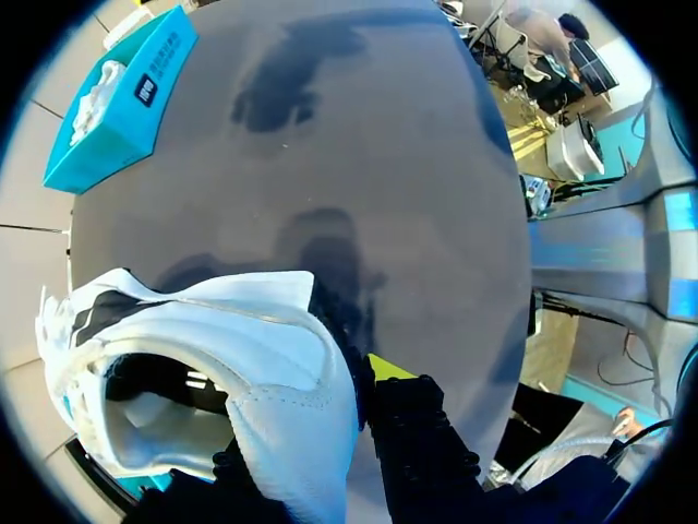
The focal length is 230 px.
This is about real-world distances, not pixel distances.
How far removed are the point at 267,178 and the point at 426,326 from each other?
0.957 ft

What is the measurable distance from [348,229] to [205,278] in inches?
7.95

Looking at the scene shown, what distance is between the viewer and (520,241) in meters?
0.311

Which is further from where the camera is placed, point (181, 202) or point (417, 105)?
point (417, 105)

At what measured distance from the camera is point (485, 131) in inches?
11.88

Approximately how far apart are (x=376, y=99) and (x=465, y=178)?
7.12 inches

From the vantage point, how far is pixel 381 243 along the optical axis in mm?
289

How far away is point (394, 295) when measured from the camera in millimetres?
292

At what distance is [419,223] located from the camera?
293mm

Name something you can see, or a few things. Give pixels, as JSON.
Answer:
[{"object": "shoe", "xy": [273, 360]}]

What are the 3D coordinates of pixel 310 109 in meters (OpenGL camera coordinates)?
(-0.053, 0.228, -0.275)

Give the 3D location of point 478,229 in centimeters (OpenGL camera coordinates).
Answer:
(19.5, 5.6, -30.2)

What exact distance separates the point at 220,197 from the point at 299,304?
247 millimetres

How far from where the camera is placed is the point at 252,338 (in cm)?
6.9

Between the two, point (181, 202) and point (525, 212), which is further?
point (525, 212)

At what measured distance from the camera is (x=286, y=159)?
27.5 cm

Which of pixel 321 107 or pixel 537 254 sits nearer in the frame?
pixel 321 107

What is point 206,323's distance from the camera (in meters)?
0.070
